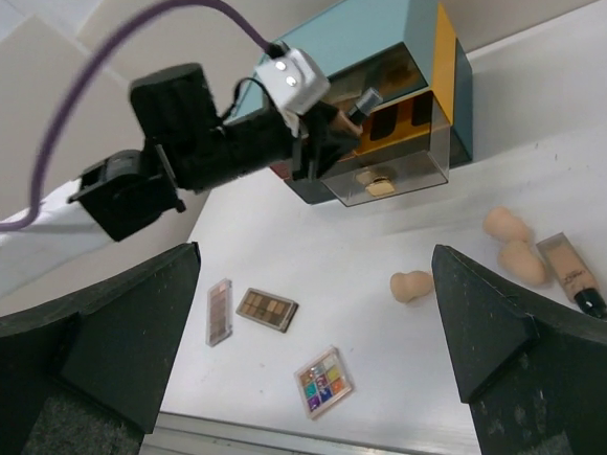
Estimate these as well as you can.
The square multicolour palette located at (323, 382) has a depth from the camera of 55 cm.
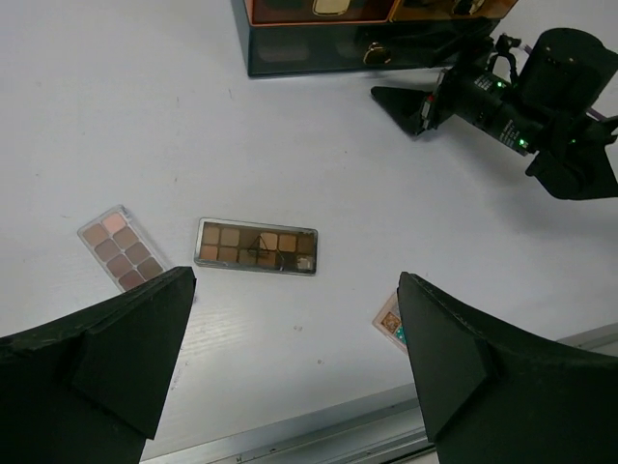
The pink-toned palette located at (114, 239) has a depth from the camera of 39 cm.
